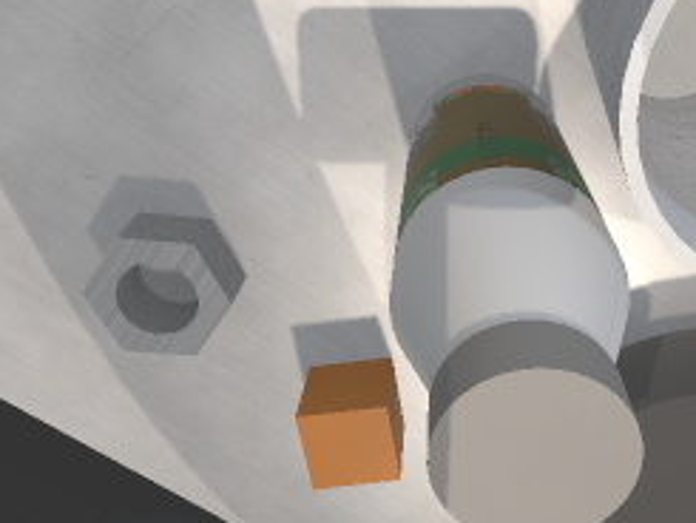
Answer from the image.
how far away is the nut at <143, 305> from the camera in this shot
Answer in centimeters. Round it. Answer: Depth: 27 centimeters.
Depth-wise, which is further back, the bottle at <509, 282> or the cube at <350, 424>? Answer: The cube is further.
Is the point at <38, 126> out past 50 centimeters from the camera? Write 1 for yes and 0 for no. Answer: 0
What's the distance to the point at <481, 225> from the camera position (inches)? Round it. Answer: Close to 5 inches.
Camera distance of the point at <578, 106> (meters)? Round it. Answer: I'd say 0.23 meters.
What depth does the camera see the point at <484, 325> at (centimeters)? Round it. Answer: Depth: 12 centimeters.
